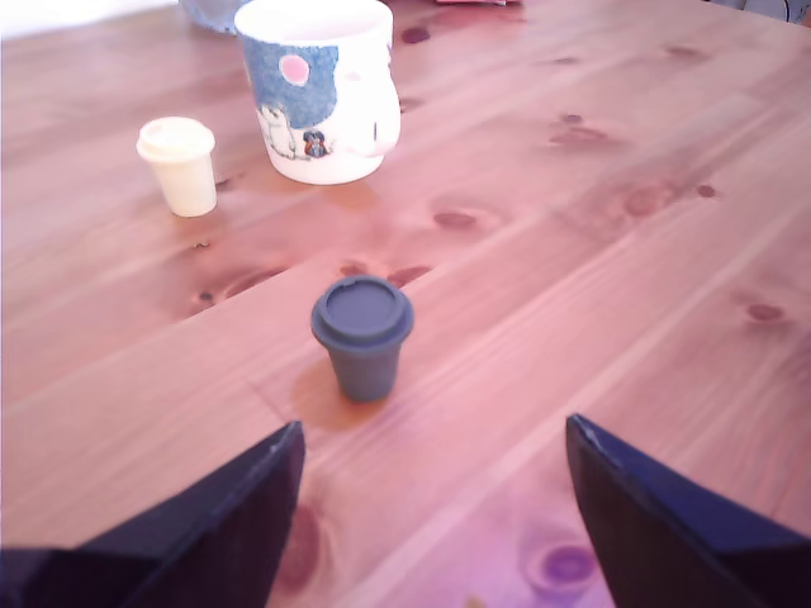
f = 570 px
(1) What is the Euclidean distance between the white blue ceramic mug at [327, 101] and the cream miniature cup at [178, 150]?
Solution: 7.8 cm
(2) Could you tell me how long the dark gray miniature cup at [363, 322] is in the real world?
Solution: 4.5 cm
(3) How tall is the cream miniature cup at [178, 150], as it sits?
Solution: 4.2 cm
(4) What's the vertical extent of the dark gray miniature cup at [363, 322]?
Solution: 4.4 cm
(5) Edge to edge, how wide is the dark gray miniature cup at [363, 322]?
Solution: 3.2 cm
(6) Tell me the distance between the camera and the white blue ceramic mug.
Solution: 29.7 cm
